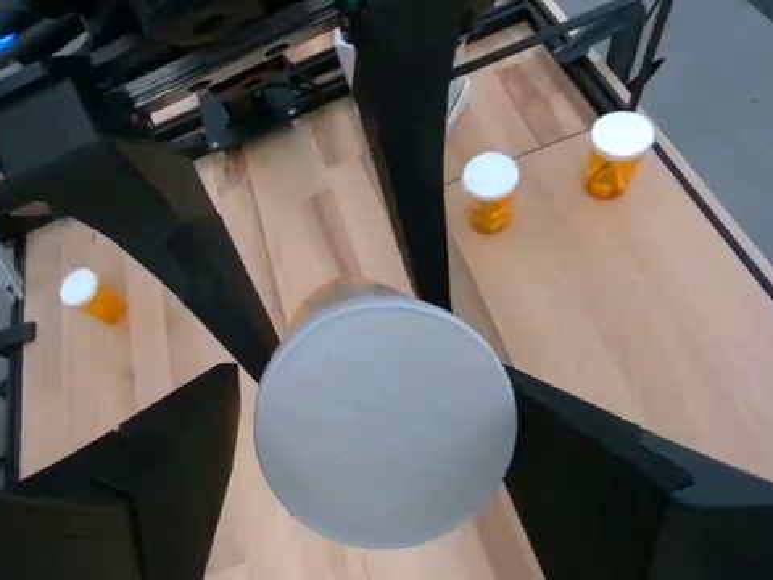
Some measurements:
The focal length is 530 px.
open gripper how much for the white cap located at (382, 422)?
I'd put it at 5 centimeters.

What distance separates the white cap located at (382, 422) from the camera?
Close to 9 centimeters.

